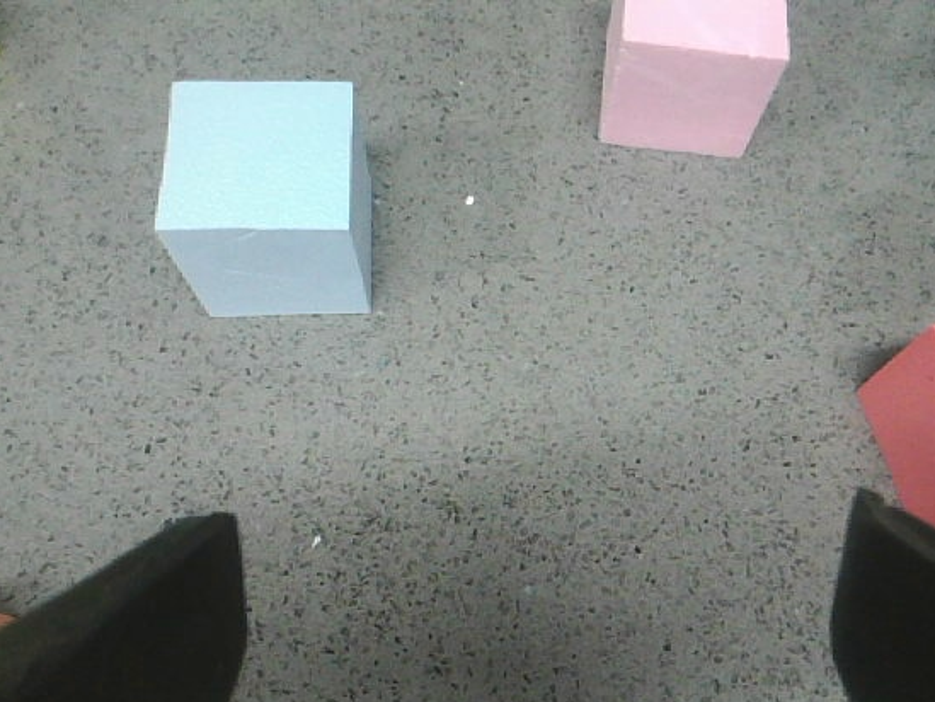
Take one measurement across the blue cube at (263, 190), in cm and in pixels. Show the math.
Physical size: about 8.2 cm
Edge pixels: (263, 82), (263, 314)
Apparent size = 314 - 82 = 232 px
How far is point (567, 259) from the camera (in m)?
0.337
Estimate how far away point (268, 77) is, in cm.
36.2
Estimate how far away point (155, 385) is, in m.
0.305
